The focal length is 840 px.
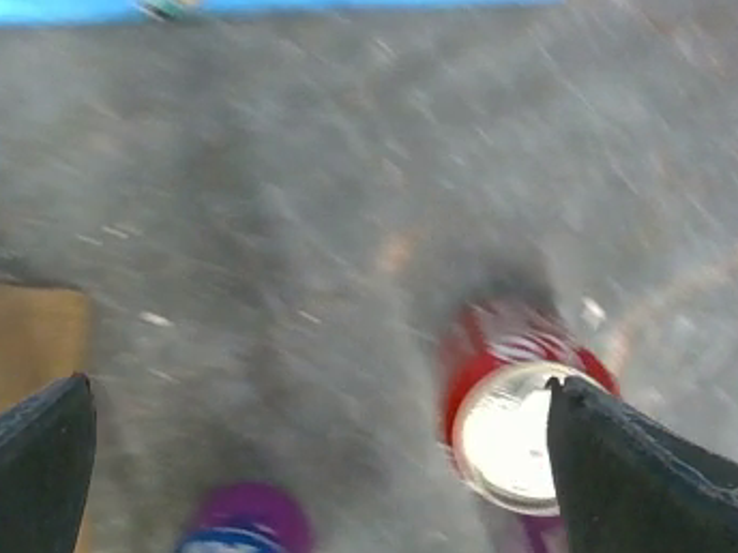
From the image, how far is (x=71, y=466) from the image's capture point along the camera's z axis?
135 mm

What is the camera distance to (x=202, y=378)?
0.405 m

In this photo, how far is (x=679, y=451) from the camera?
0.110 metres

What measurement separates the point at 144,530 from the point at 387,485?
12.7cm

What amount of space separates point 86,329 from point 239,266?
83mm

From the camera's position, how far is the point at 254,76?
1.261 ft

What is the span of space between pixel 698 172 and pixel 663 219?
2.5 cm

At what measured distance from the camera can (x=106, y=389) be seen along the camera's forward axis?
40.8cm

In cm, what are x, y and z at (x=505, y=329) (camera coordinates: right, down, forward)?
(5.1, 2.0, 31.5)

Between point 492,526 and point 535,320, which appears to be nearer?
point 535,320

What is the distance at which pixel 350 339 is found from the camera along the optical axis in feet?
1.308

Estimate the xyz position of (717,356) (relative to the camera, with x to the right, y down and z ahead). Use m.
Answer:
(0.160, 0.037, 0.391)

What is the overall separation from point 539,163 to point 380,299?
0.095 m

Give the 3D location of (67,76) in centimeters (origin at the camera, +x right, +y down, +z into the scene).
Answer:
(-14.1, -9.4, 38.9)

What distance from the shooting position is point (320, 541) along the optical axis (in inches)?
16.26

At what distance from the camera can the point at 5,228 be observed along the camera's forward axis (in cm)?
40.0

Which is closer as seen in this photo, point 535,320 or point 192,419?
point 535,320

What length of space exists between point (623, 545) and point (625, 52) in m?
0.304

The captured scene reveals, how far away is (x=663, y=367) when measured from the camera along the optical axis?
1.289 ft

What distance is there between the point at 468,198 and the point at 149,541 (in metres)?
0.235
